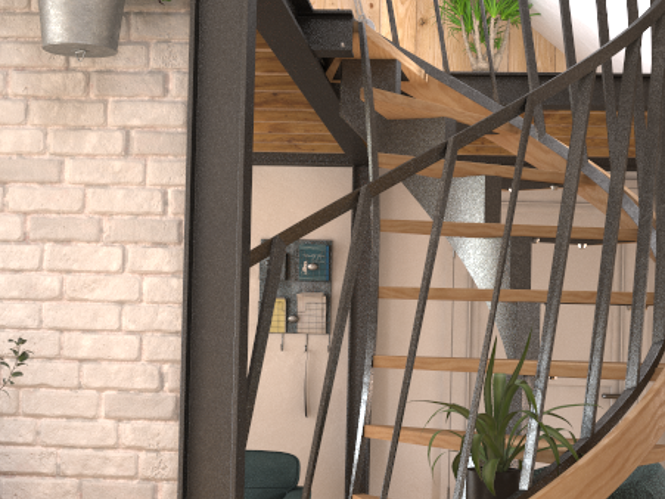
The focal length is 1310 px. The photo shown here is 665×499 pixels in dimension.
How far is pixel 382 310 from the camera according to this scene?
310 inches

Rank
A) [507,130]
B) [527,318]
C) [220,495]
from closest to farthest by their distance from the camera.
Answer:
[220,495] < [527,318] < [507,130]

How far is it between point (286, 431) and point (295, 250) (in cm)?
110

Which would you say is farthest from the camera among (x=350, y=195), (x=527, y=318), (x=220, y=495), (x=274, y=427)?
(x=274, y=427)

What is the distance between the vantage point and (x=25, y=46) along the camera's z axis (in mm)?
3248

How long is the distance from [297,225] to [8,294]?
73 cm

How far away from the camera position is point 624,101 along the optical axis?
3.70 metres

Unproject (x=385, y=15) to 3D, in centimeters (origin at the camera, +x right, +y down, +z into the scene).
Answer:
(32, -140, 790)

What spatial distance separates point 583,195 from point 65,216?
7.97 feet

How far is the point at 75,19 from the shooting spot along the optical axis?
2969mm

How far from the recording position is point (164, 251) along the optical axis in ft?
10.5

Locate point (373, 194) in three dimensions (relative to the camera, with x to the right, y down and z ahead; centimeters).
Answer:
(11, -14, 334)

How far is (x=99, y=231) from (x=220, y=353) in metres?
0.43

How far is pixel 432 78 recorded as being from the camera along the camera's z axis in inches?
215

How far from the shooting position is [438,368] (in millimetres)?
4184

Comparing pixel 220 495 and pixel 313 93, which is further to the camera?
pixel 313 93

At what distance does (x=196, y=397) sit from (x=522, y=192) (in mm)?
4938

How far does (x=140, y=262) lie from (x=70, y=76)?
49cm

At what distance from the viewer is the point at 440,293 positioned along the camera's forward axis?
170 inches

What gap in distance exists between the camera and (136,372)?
10.4 feet

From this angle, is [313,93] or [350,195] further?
[313,93]

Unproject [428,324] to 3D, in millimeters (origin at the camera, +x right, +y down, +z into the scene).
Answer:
(577, 448, 7833)

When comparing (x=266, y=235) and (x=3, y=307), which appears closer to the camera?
(x=3, y=307)
